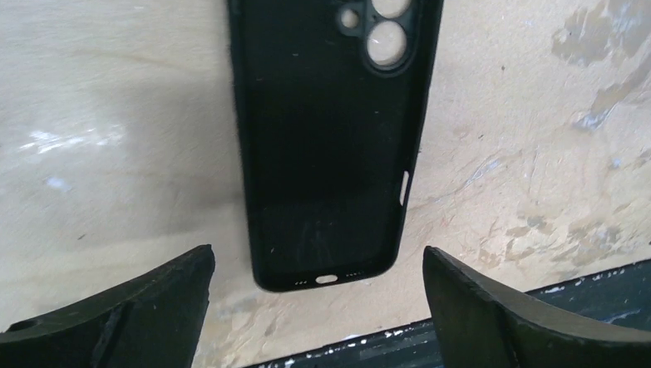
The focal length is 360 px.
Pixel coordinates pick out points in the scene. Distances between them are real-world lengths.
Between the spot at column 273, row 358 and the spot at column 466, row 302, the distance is 17 centimetres.
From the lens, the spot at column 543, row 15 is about 15 centimetres away.
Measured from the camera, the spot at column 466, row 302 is 10 centimetres away.
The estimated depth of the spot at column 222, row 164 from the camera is 15 centimetres.
